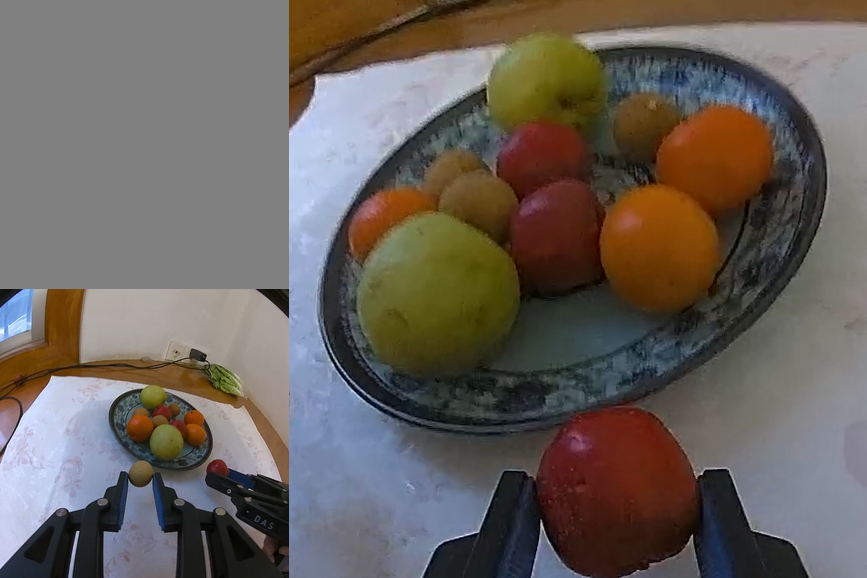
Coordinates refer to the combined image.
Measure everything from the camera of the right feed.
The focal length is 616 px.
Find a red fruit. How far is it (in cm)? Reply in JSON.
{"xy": [618, 491], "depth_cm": 10.7}
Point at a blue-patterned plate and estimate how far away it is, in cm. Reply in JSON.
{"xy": [777, 221], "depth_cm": 17.2}
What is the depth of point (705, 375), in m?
0.163
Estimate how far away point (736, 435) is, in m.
0.151
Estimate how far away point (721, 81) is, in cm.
21.4
